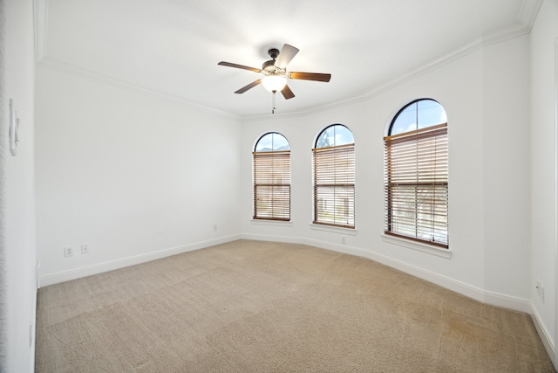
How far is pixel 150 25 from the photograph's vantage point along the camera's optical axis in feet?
7.84

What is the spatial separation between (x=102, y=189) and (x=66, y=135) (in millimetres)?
803

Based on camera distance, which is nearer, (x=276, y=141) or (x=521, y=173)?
(x=521, y=173)

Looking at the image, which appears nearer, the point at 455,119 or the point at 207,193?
the point at 455,119

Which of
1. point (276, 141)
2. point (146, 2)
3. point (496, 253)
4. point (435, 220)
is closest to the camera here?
point (146, 2)

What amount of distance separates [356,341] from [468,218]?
190 cm

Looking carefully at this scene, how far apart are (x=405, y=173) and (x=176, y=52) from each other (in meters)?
3.38

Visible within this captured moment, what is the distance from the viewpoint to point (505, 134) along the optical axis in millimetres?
2500

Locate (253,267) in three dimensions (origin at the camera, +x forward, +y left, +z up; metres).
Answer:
(3.70, 0.39, -1.22)

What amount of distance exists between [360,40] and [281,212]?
3533 millimetres

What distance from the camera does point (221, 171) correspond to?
5191 millimetres

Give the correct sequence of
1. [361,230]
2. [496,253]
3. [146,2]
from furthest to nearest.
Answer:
[361,230] > [496,253] > [146,2]

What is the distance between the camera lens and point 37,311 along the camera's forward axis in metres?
2.43

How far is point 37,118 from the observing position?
2.95 m

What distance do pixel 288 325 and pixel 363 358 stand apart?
0.68 m

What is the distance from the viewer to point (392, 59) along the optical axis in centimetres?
307

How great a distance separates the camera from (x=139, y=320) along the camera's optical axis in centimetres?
231

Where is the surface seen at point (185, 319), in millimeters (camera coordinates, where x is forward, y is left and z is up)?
(2328, 886, -1253)

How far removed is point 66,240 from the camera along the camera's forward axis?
3.18 meters

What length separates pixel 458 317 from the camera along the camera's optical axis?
2342 mm

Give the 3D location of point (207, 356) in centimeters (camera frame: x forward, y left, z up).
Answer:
(184, 54, -127)

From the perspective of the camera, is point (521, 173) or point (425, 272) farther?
point (425, 272)

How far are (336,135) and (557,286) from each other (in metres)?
3.51
